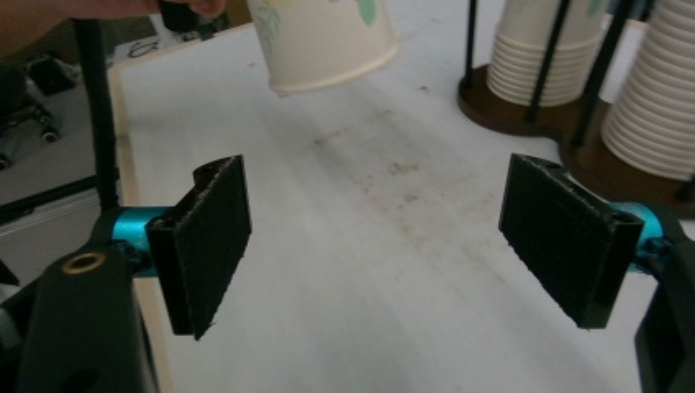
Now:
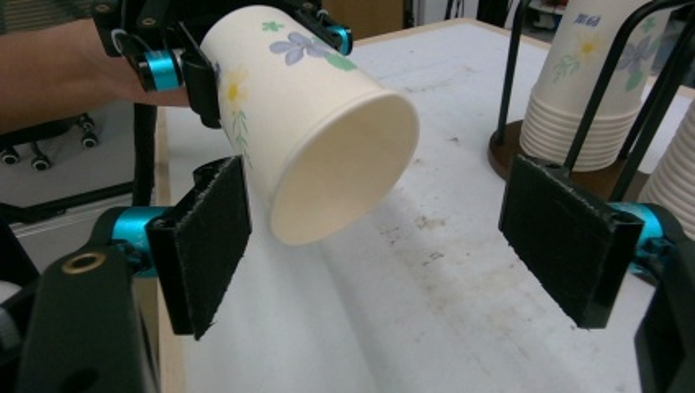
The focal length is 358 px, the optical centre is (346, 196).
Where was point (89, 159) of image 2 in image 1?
[52, 154]
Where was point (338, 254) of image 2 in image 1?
[313, 207]
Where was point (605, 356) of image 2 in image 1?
hidden
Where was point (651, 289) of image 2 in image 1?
hidden
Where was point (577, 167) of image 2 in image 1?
[543, 102]
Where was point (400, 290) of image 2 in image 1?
[377, 234]
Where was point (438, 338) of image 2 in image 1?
[417, 274]
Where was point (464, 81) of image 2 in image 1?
[430, 31]
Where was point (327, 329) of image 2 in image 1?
[306, 278]
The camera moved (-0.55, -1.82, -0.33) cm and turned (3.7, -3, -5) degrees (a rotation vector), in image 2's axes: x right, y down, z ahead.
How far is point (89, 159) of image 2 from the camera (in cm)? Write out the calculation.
Same point in image 1: (52, 154)
Lens distortion: small
With the camera's turn undone = (52, 154) rotated by (-3.7, 3, 5) degrees = (88, 155)
Shift in y = 155 − 159 = -4 px, too small to triangulate
Estimated depth ≈ 176.9 cm
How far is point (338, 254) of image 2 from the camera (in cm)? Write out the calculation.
Same point in image 1: (313, 207)
Lens distortion: small
With the camera's turn undone = (313, 207) rotated by (-3.7, 3, 5) degrees = (330, 228)
Shift in y = 228 − 254 = -26 px
Pixels from centre = 228 − 196 = 32 px
Depth = (focal length × move down − pixels from centre × move ahead) ÷ shift = (358 × (-1.82) − 32 × (-0.33)) ÷ (-26) = (-651.56 − (-10.56)) ÷ (-26) = -641 ÷ (-26) = 24.7 cm
